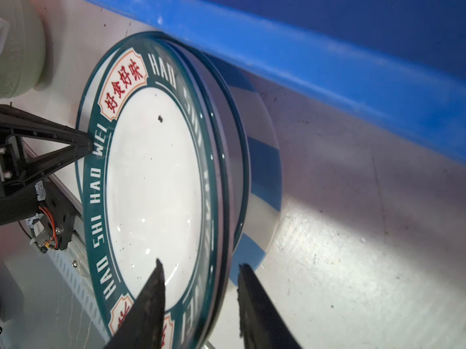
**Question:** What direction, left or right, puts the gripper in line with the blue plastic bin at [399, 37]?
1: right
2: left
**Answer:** 1

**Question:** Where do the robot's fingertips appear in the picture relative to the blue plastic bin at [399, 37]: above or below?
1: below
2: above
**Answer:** 1

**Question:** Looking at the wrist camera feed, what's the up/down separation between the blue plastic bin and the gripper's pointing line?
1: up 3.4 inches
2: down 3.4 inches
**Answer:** 1

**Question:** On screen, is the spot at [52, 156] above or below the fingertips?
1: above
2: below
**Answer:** 1

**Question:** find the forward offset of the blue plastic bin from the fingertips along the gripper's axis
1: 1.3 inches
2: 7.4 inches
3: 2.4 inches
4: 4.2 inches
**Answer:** 3

